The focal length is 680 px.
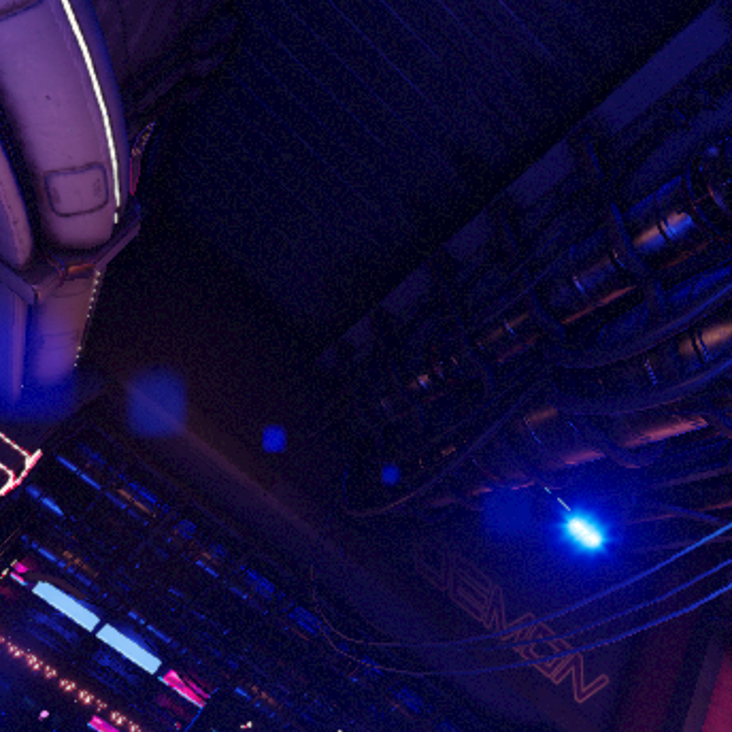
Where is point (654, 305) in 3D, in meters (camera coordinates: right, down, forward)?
(3.22, -0.61, 7.96)

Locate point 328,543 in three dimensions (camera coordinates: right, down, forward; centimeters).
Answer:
(-77, 364, 1333)

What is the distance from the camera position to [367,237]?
1194 centimetres

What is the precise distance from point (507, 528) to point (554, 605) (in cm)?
211

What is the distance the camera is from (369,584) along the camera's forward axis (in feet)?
45.9

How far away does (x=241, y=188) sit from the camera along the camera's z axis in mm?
12671

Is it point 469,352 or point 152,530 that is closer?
point 469,352

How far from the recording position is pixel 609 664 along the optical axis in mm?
15678

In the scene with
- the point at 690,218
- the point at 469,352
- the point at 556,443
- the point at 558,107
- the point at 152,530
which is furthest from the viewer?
the point at 152,530

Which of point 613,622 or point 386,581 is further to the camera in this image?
point 613,622

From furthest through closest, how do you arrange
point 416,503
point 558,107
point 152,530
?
1. point 152,530
2. point 416,503
3. point 558,107

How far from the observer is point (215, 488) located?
14499 mm

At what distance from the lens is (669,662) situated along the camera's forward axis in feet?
49.6

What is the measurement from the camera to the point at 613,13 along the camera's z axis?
788 cm

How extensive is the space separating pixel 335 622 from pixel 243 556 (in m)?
3.36

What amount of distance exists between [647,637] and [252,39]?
15281mm

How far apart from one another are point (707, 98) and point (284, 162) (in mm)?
6405

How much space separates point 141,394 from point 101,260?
4818mm

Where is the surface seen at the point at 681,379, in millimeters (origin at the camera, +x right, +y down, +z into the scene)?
(2890, 180, 6416)

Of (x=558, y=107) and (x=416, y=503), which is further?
(x=416, y=503)

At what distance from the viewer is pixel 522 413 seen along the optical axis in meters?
9.99

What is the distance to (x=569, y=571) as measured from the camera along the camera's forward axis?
16.2m

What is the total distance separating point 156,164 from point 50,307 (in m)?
4.17
